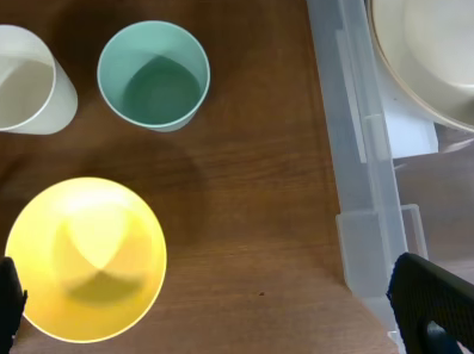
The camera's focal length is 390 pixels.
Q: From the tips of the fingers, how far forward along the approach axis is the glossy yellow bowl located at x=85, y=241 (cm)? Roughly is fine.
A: Estimated 19 centimeters.
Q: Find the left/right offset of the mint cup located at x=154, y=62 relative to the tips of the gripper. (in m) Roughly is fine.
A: From here, 0.05 meters left.
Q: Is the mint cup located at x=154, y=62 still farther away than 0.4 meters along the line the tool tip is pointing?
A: No
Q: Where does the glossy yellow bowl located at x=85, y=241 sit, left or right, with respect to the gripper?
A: Confirmed: left.
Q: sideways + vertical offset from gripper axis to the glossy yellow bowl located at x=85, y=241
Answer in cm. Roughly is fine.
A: It's 11 centimeters left and 15 centimeters down.
